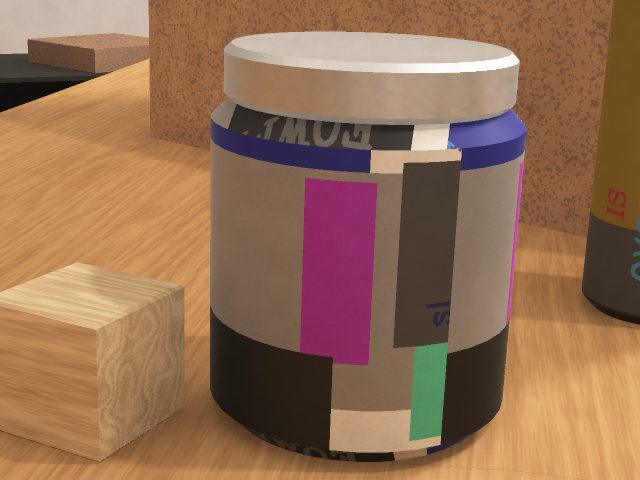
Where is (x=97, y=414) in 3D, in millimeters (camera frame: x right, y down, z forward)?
(-57, 45, 271)

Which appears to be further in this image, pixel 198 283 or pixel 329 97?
pixel 198 283

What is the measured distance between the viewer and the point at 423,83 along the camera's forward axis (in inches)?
9.90

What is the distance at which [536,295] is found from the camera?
0.415m

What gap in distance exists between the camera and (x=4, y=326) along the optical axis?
0.279 m

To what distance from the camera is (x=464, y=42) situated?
0.995 feet

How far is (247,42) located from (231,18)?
1.150 feet

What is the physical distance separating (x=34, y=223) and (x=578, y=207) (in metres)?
0.255

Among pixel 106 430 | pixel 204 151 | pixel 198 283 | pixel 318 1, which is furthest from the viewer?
pixel 204 151

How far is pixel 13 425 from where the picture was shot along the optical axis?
0.941 ft

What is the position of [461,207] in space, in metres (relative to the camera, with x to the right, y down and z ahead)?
(0.035, -0.008, 0.261)

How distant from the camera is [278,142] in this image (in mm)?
257

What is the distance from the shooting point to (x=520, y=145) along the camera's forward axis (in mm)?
276

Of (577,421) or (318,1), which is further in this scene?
(318,1)

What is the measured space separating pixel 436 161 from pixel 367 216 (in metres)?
0.021

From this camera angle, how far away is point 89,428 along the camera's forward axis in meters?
0.273

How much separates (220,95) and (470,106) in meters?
0.400
